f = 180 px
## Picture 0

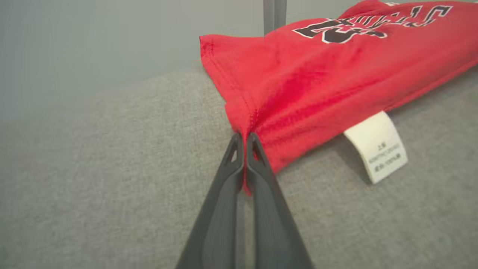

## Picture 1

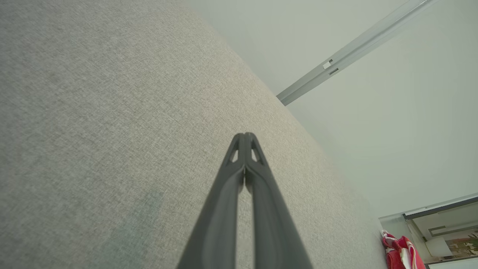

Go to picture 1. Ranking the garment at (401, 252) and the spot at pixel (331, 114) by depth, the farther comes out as the spot at pixel (331, 114).
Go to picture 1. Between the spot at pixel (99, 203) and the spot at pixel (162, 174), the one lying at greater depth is the spot at pixel (162, 174).
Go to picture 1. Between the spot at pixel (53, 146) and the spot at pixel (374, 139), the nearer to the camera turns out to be the spot at pixel (53, 146).
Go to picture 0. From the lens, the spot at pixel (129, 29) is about fifteen inches away.
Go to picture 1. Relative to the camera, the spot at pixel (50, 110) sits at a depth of five inches.
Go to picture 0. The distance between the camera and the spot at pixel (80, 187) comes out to six inches.
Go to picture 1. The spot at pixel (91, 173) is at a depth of five inches.
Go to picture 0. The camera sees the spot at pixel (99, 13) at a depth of fourteen inches.
